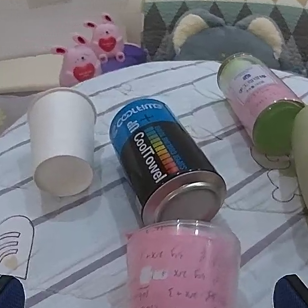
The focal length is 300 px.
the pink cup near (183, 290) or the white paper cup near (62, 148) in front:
pink cup
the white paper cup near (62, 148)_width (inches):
2.3
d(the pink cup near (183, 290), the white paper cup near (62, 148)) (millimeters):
154
